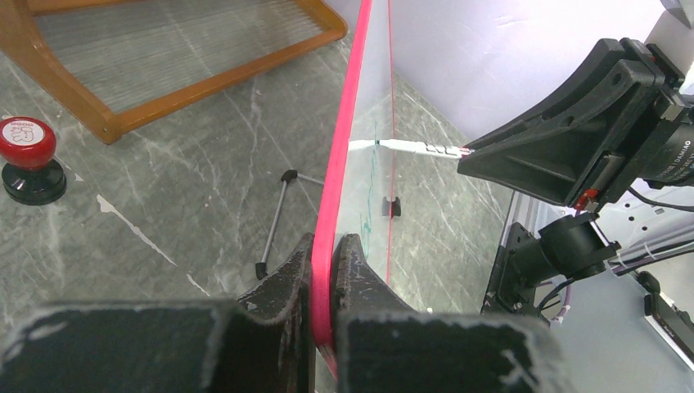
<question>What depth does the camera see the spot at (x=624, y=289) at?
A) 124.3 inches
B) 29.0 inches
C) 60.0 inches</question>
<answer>B)</answer>
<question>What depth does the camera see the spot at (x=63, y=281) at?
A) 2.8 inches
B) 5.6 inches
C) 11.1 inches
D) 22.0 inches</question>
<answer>C)</answer>
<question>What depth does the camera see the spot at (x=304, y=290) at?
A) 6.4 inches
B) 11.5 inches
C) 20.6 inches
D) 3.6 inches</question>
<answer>D)</answer>
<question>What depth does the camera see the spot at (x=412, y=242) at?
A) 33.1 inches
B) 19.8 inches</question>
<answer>B)</answer>
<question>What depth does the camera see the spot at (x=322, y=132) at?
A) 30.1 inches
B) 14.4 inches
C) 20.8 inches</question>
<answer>C)</answer>
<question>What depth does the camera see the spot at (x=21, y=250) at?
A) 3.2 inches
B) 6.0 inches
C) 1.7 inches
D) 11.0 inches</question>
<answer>D)</answer>
